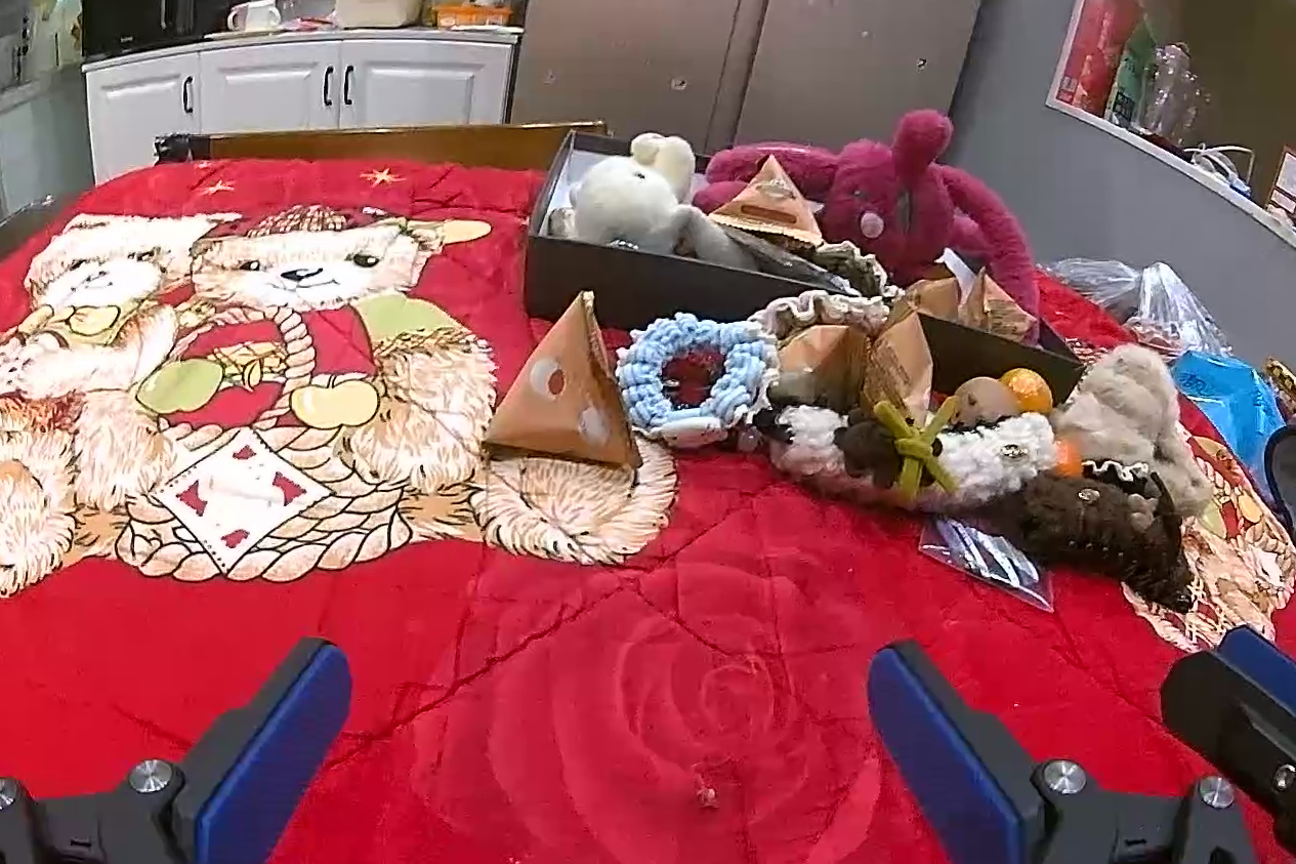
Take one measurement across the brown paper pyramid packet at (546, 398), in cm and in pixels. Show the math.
Actual span ≈ 4.0 cm
Endpoints: (494, 414), (614, 378)
Apparent span = √((614 - 494)² + (414 - 378)²) = 125 px
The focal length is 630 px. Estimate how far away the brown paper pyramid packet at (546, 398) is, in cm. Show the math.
Depth = focal length · actual span / apparent span = 630 · 4.0 / 125 = 20.2 cm
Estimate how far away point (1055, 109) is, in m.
0.820
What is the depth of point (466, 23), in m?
1.356
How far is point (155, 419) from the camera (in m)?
0.185
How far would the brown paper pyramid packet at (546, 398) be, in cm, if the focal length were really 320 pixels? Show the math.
Depth = focal length · actual span / apparent span = 320 · 4.0 / 125 = 10.2 cm
